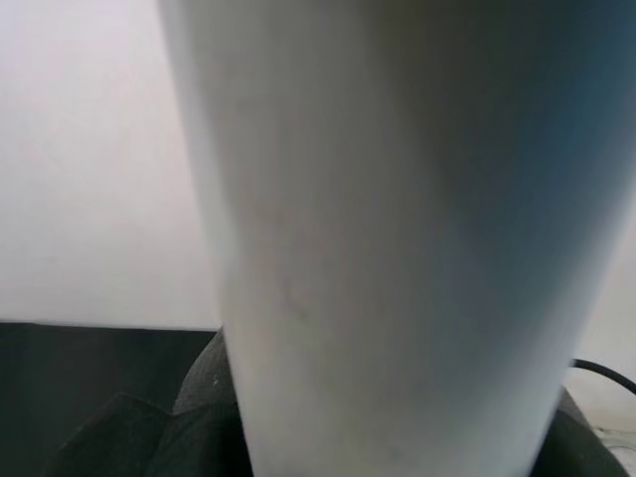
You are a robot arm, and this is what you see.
Q: How far away does the point at (114,431) sit from the point where this was shot?
A: Looks like 2.5 inches.
Q: What's farther from the viewpoint: the point at (123,441) or the point at (425,127)?
A: Farther: the point at (425,127)
Q: Out of the point at (457,346) and the point at (387,158), which one is the farther away?
A: The farther one is the point at (387,158).
Q: Estimate the distance between the camera and the point at (465,77).
A: 4.2 inches.
Q: What's the distance from my viewpoint to the point at (398,41)?
A: The camera is 4.2 inches from the point at (398,41).
Q: distance from the point at (465,77) to the point at (398,41)?
A: Estimated: 0.8 inches.
Q: Based on this photo, what's the distance between the point at (123,441) and the point at (387,158)?
A: roughly 3.4 inches
Q: Can you measure the point at (114,431) to the point at (425,127)?
A: Approximately 3.8 inches.
